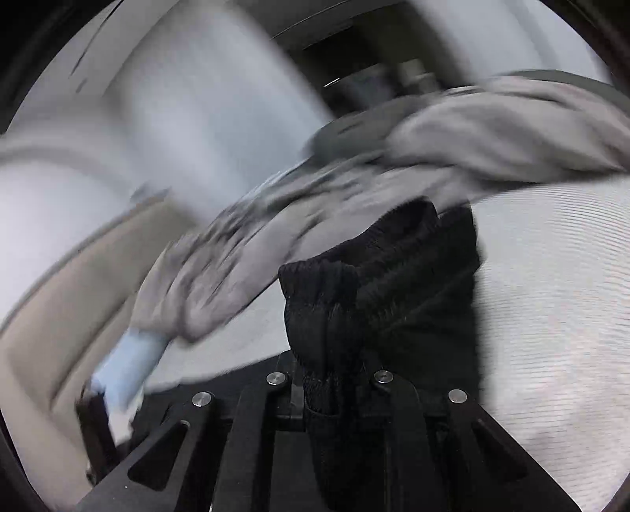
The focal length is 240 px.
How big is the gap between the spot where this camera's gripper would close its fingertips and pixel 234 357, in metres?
0.457

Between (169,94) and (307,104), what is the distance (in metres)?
1.189

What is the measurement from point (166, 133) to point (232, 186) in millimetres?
819

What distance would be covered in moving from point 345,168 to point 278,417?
62.3 cm

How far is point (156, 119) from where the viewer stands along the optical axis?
1.368m

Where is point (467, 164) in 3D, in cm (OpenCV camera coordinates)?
(27.8, -21.0, 37.1)

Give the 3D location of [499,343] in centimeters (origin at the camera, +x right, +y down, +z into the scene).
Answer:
(19.6, 7.7, 20.8)

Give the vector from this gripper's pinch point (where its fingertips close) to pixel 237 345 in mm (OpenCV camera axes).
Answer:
(-208, 138, 414)

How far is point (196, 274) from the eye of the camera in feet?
2.820

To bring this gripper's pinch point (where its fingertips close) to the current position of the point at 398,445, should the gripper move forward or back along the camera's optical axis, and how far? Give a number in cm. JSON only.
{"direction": "back", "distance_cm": 7.9}

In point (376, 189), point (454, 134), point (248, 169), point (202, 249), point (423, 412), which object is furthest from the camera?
point (248, 169)

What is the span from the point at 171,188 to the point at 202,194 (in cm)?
33.6

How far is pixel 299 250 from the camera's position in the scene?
0.655 m

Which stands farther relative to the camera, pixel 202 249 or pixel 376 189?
pixel 202 249

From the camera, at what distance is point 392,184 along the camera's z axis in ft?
1.608

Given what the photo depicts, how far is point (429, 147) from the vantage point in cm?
42.5

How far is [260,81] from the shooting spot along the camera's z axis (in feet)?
4.443

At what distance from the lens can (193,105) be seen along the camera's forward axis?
1404 mm

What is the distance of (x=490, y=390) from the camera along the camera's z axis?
0.176 metres

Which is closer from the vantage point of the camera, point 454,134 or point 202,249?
point 454,134

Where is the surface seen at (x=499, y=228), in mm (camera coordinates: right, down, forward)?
(292, -75, 319)

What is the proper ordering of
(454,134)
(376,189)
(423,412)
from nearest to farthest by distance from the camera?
(423,412) → (454,134) → (376,189)

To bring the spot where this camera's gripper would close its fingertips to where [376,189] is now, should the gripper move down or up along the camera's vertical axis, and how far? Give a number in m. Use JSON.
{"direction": "up", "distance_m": 0.228}

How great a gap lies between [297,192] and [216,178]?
158.3cm

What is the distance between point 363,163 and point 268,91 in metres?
1.495

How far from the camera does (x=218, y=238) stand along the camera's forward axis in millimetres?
909
